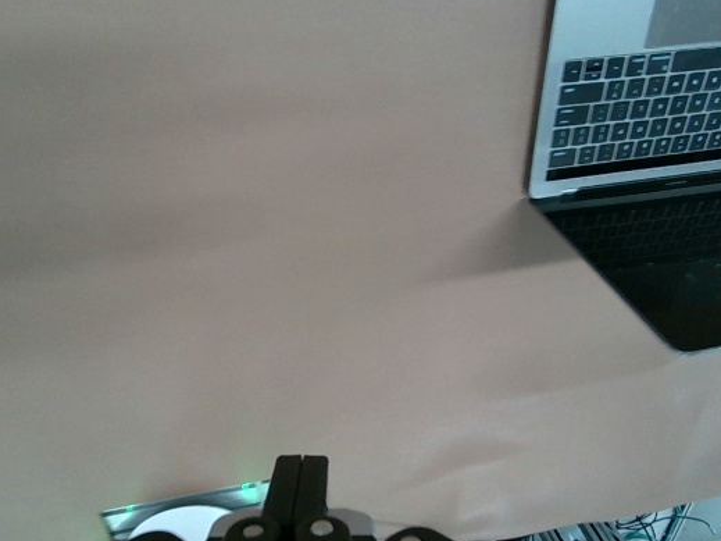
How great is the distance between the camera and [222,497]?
2.051ft

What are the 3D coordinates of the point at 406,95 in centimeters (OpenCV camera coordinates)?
(3.6, -13.8, 42.9)

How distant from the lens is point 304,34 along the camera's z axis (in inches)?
15.31

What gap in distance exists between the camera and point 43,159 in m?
0.39

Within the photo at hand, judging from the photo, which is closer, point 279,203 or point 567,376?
point 279,203

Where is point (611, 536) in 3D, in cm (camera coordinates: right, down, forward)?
(67.3, 71.2, 144.7)

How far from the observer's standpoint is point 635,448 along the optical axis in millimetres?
764

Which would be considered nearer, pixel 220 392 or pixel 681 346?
pixel 681 346

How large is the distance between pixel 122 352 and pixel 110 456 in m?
0.14

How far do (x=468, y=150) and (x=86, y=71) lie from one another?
30.2 cm

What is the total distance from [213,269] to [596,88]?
359mm

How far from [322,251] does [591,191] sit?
0.844 ft

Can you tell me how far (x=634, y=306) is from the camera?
1.260ft

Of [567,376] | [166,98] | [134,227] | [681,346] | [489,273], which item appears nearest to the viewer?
[681,346]

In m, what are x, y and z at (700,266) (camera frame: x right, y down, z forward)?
(0.262, -0.003, 0.425)

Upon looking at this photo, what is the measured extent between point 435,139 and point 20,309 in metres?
0.38

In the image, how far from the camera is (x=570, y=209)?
1.614ft

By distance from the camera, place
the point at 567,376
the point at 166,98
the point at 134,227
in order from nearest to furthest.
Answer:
the point at 166,98
the point at 134,227
the point at 567,376

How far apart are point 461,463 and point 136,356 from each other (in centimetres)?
42.8

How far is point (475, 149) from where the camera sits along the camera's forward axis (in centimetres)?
46.8

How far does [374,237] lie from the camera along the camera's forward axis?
48.8 cm

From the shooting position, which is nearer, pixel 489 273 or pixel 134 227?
pixel 134 227

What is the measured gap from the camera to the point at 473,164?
47.4cm
